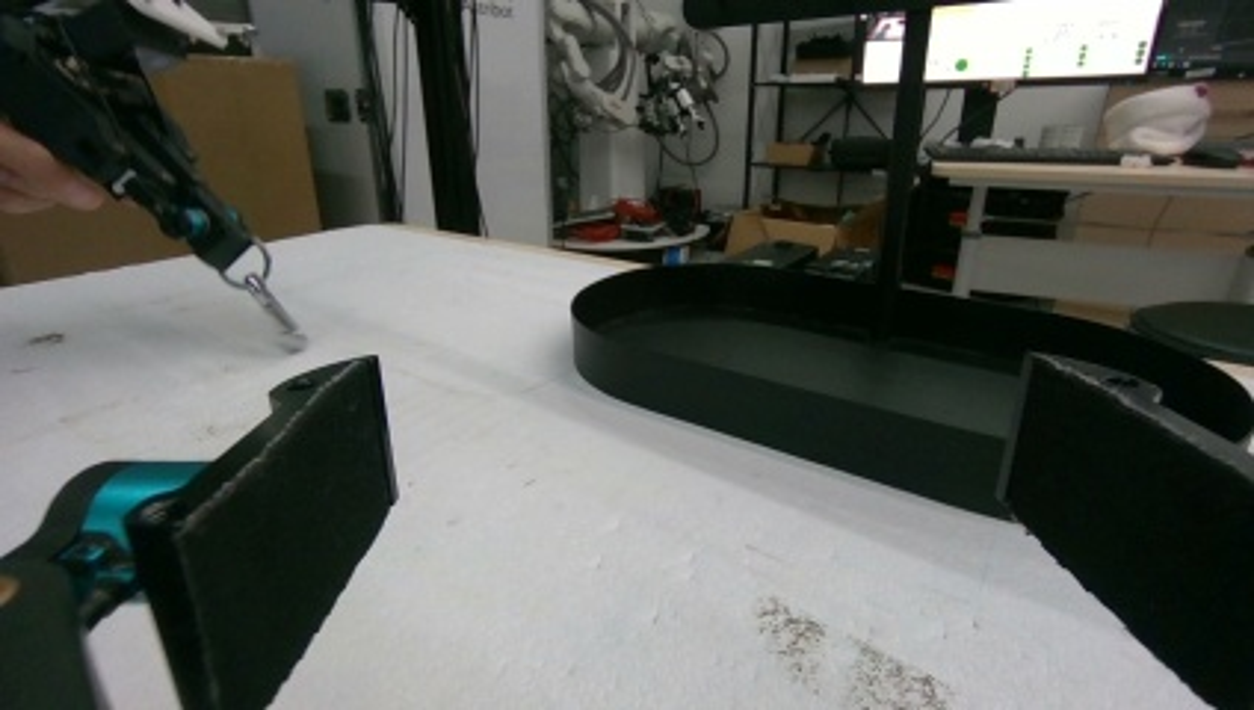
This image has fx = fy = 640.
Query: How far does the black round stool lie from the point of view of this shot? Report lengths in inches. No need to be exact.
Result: 35in
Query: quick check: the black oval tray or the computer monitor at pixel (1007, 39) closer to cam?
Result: the black oval tray
